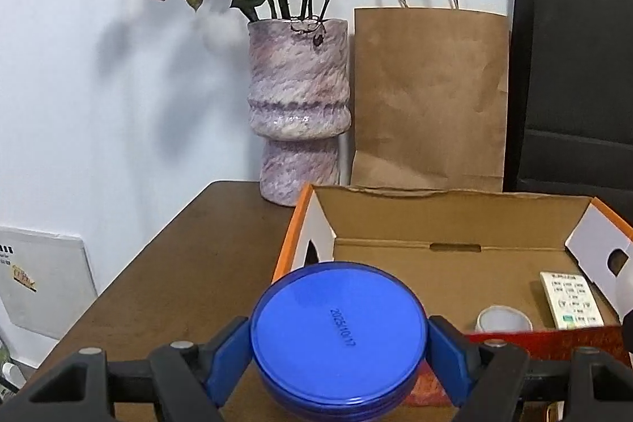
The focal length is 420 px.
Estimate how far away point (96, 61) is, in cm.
60.7
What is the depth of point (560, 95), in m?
0.447
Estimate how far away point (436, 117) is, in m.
0.518
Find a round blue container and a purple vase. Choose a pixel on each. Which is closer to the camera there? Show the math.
Round blue container: pixel (338, 332), depth: about 14.0 cm
Purple vase: pixel (300, 60), depth: about 45.8 cm
Depths: 14.0 < 45.8
Closer: round blue container
